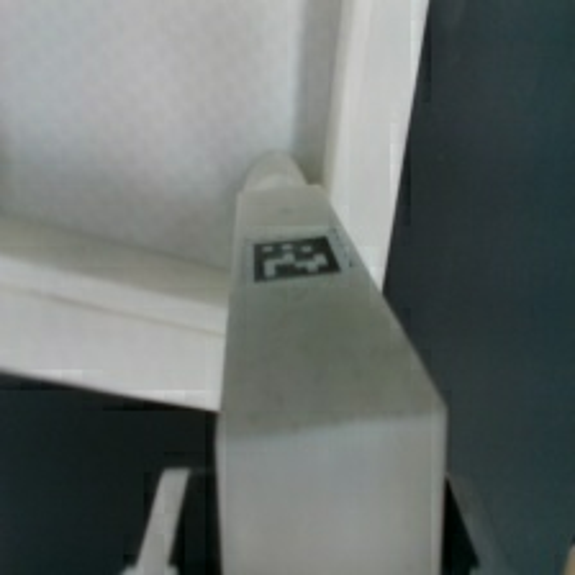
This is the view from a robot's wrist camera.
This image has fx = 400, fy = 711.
**Question:** The surface at (257,91) is how far from the camera?
[A] 0.081 meters
[B] 0.179 meters
[C] 0.393 meters
**Answer:** B

**Question:** Compute the depth of the surface at (440,145) in camera coordinates.
[A] 0.193 meters
[B] 0.321 meters
**Answer:** A

**Question:** For this image, determine the depth of the surface at (512,527).
[A] 0.403 meters
[B] 0.246 meters
**Answer:** B

